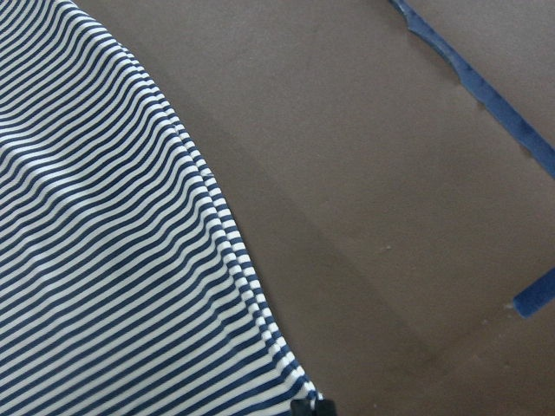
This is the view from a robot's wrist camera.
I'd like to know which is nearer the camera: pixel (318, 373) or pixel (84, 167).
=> pixel (318, 373)
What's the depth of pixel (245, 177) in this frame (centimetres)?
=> 22
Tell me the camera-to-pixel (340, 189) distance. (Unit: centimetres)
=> 21
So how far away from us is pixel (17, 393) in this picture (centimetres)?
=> 20
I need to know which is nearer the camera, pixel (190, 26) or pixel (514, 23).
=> pixel (514, 23)
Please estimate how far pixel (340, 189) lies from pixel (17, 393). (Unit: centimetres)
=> 19
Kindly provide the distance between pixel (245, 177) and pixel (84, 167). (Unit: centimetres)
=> 9
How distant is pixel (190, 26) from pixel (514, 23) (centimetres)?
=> 18
